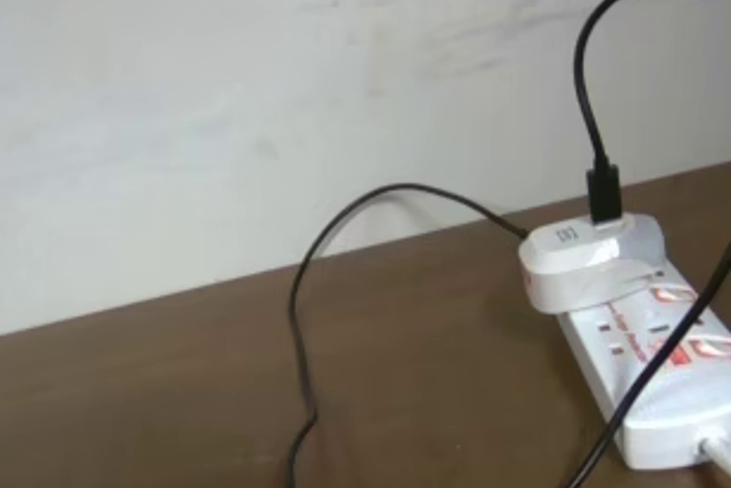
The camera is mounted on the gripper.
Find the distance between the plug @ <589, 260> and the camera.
approx. 38.5 cm

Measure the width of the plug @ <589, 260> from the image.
approx. 4.5 cm

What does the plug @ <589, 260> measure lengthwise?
approx. 6.9 cm

